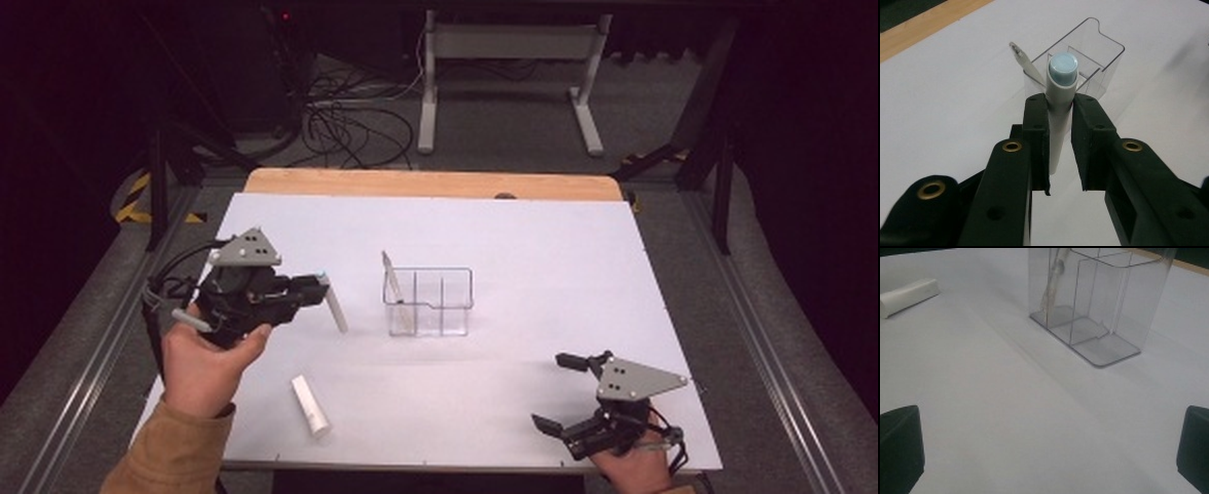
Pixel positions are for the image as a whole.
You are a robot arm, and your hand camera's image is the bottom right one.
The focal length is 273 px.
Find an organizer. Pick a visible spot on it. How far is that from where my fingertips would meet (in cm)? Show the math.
Where the fingertips would meet: at (1041, 413), depth: about 11.2 cm
Organizer: at (1095, 301), depth: about 21.5 cm
Ahead = object depth - fingertip depth = 21.5 - 11.2 = 10.3 cm
Right of the fingertips: about 5.1 cm
Down from the fingertips: about -8.3 cm
Straight-line distance = sqrt(ahead^2 + right^2 + down^2) = sqrt(10.3^2 + 5.1^2 + (-8.3)^2) = 14.2 cm
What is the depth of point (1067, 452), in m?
0.178
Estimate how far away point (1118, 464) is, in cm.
17.1
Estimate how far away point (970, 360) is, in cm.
25.5
